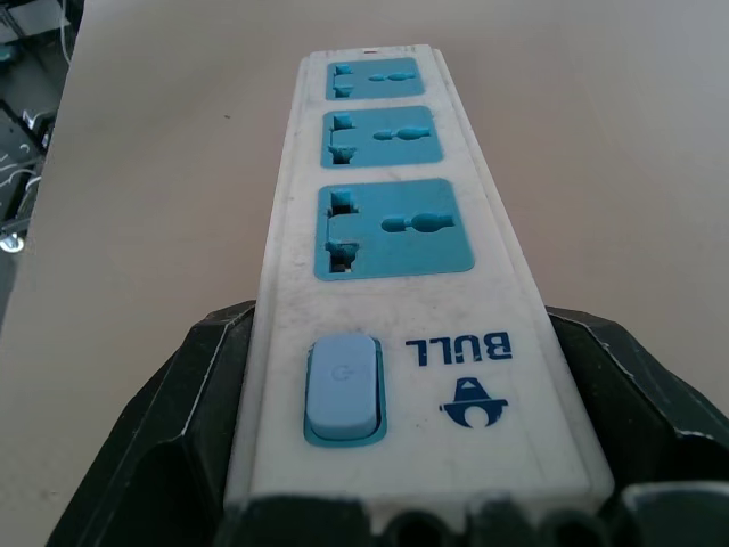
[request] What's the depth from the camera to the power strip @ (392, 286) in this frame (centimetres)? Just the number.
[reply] 8.7
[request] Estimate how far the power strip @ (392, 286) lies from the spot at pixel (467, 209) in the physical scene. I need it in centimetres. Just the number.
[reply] 3.0
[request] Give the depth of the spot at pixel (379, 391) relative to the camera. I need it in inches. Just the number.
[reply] 2.8
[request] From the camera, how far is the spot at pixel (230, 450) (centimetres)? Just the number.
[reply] 6.8
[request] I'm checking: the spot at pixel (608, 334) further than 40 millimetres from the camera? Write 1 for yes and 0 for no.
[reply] 1
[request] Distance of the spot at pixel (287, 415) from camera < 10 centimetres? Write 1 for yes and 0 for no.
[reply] 1
